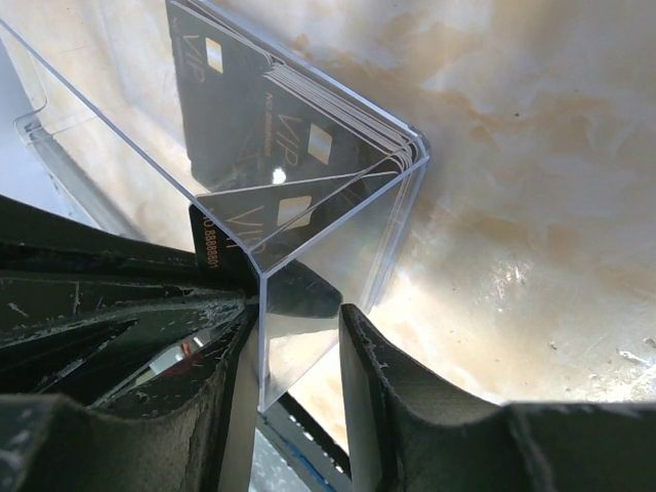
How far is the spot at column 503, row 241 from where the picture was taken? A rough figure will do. roughly 0.12 meters
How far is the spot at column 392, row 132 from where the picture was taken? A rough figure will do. roughly 0.13 meters
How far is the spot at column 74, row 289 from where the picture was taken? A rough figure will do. roughly 0.10 meters
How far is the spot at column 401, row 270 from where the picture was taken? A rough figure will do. roughly 0.16 meters
